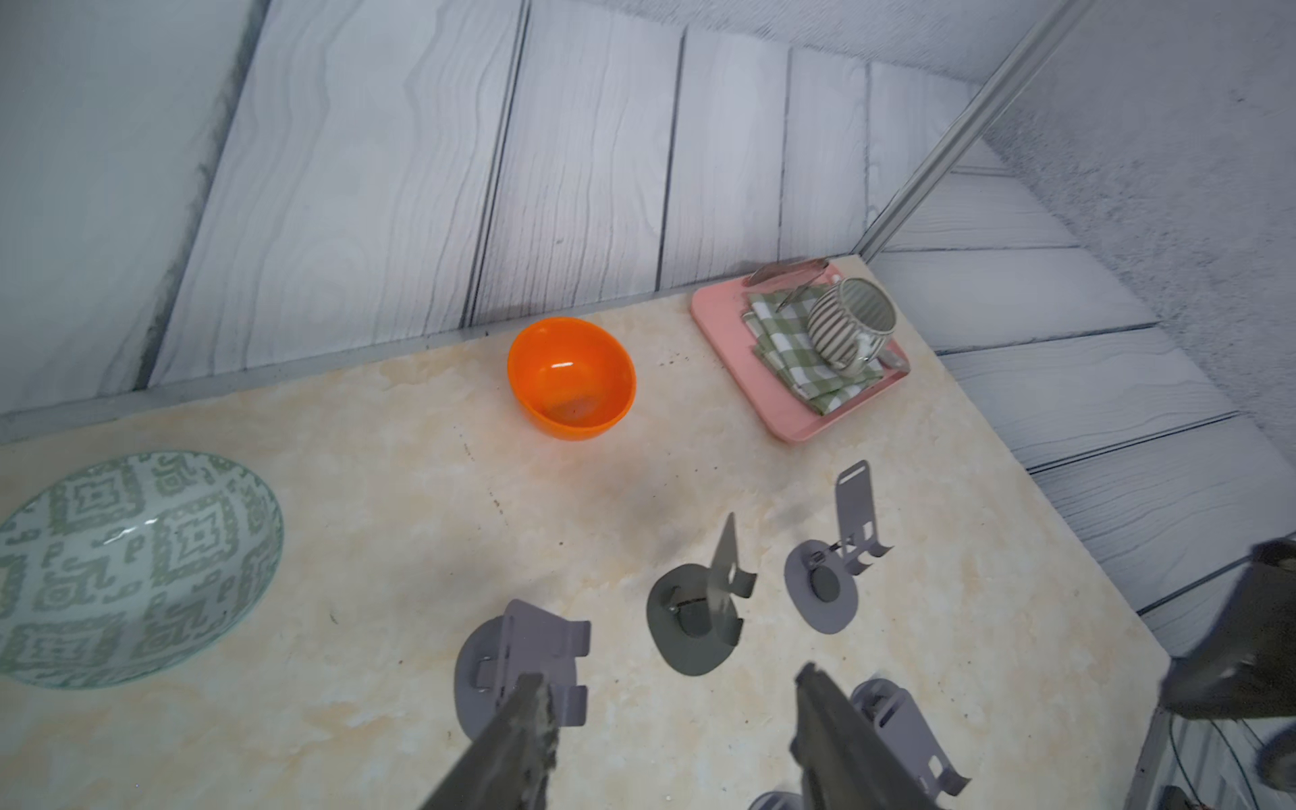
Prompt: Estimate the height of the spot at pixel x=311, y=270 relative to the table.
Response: Its height is 0.075 m.

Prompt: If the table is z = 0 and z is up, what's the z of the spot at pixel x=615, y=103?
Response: Its height is 0.183 m.

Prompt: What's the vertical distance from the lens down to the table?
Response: It's 0.377 m up.

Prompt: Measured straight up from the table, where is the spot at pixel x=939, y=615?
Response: Its height is 0.000 m.

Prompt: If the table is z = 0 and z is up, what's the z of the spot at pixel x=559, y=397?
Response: It's 0.016 m up.

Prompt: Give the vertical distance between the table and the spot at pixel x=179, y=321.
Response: It's 0.052 m up.

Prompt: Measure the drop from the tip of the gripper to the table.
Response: The drop is 0.277 m.

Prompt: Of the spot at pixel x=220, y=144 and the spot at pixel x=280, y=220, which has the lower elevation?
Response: It's the spot at pixel x=280, y=220.

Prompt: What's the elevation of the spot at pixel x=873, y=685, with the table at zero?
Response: Its height is 0.000 m.

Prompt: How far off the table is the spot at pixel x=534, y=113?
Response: It's 0.174 m up.

